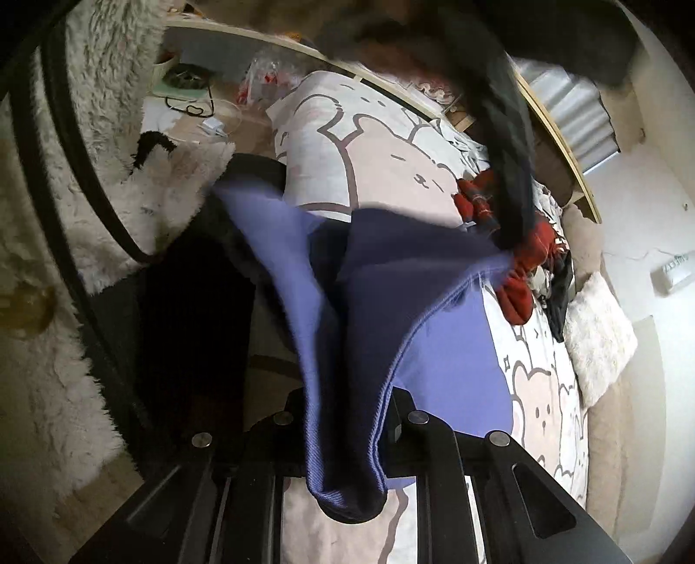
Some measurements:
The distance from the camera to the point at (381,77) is 20.0 inches.
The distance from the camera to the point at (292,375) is 7.9 inches.
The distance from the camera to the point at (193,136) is 18.2 inches.
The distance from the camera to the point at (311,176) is 11.3 inches.
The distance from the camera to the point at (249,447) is 2.5 inches.
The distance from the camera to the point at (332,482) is 2.7 inches.
